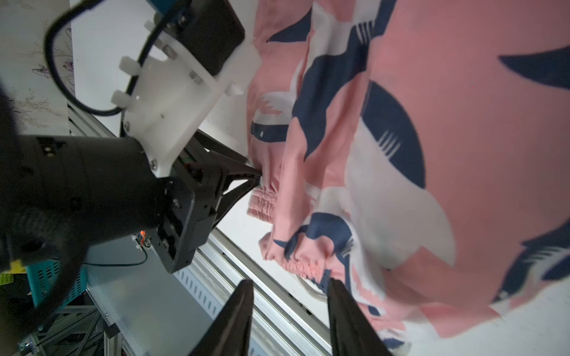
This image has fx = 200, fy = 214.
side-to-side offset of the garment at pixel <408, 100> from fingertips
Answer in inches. right: 2.2 in
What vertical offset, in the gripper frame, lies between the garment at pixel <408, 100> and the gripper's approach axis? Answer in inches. up: 3.0 in
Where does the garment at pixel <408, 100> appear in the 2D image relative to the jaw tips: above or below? above
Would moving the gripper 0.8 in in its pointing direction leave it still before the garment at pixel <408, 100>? yep
